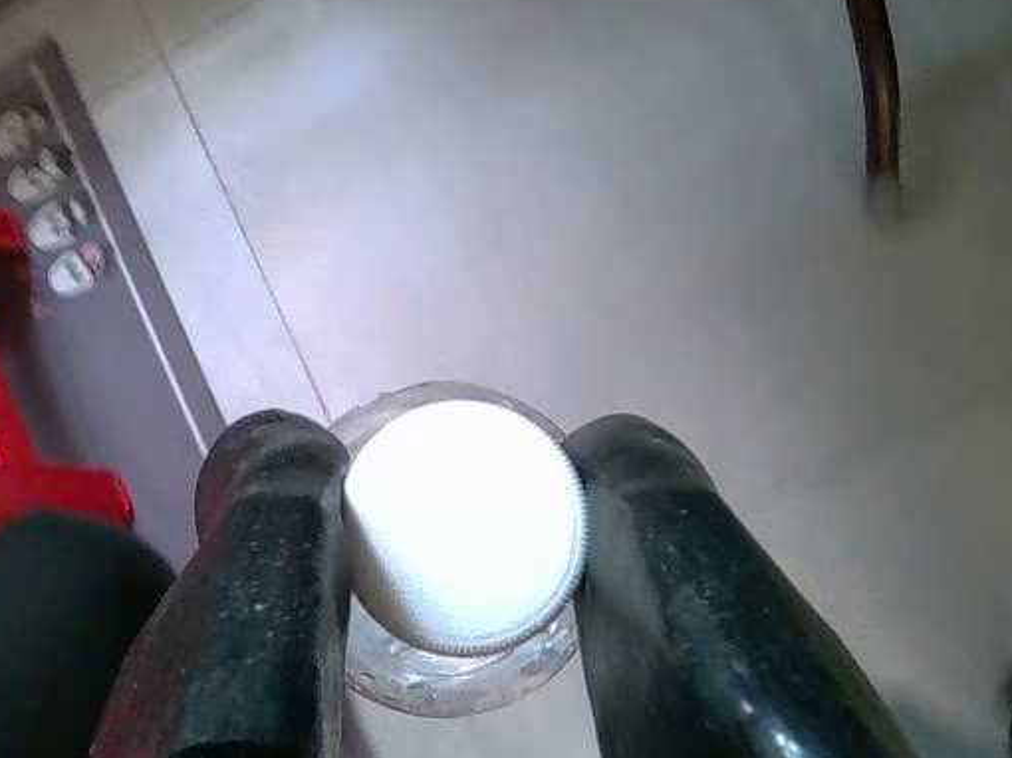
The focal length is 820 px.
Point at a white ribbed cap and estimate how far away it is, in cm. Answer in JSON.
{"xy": [463, 495], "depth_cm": 8.5}
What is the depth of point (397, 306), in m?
0.71
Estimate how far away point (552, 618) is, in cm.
8.4
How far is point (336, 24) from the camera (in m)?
0.74
